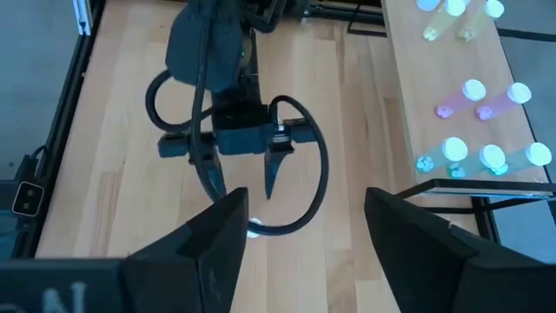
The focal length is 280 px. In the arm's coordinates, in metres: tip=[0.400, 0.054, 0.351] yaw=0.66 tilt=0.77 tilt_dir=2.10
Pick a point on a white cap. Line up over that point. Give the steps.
White cap: pixel (454, 147)
Spot straight below the gripper: (255, 255)
Gap right in the picture ≈ 0.208 m
Gap up in the picture ≈ 0.103 m
Picture right, in the arm's axes = (cos(yaw), sin(yaw)) = (cos(0.66), sin(0.66)) = (0.790, 0.613)
Picture up, in the arm's axes = (-sin(yaw), cos(yaw)) = (-0.613, 0.790)
Move = gap right × picture right + gap up × picture up = 0.208 × (0.790, 0.613) + 0.103 × (-0.613, 0.790) = (0.101, 0.209) m
Goal = tip + move = (0.400, 0.054) + (0.101, 0.209) = (0.501, 0.263) m
Distance to move = √(0.101² + 0.209²) = 0.232 m
Lined up before moving (within 0.02 m)? 0.232 ≥ 0.02, so no
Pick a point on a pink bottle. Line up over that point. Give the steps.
Pink bottle: pixel (512, 98)
Spot straight below the gripper: (255, 255)
Gap right in the picture ≈ 0.310 m
Gap up in the picture ≈ 0.178 m
Picture right, in the arm's axes = (cos(yaw), sin(yaw)) = (cos(0.66), sin(0.66)) = (0.790, 0.613)
Picture up, in the arm's axes = (-sin(yaw), cos(yaw)) = (-0.613, 0.790)
Move = gap right × picture right + gap up × picture up = 0.310 × (0.790, 0.613) + 0.178 × (-0.613, 0.790) = (0.136, 0.331) m
Goal = tip + move = (0.400, 0.054) + (0.136, 0.331) = (0.536, 0.385) m
Distance to move = √(0.136² + 0.331²) = 0.358 m
Lined up before moving (within 0.02 m)? 0.358 ≥ 0.02, so no
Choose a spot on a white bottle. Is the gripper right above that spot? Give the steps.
White bottle: pixel (439, 27)
Spot straight below the gripper: (255, 255)
Gap right in the picture ≈ 0.260 m
Gap up in the picture ≈ 0.319 m
Picture right, in the arm's axes = (cos(yaw), sin(yaw)) = (cos(0.66), sin(0.66)) = (0.790, 0.613)
Picture up, in the arm's axes = (-sin(yaw), cos(yaw)) = (-0.613, 0.790)
Move = gap right × picture right + gap up × picture up = 0.260 × (0.790, 0.613) + 0.319 × (-0.613, 0.790) = (0.010, 0.411) m
Goal = tip + move = (0.400, 0.054) + (0.010, 0.411) = (0.410, 0.465) m
Distance to move = √(0.010² + 0.411²) = 0.411 m
Lined up (within 0.02 m)? 0.411 ≥ 0.02, so no
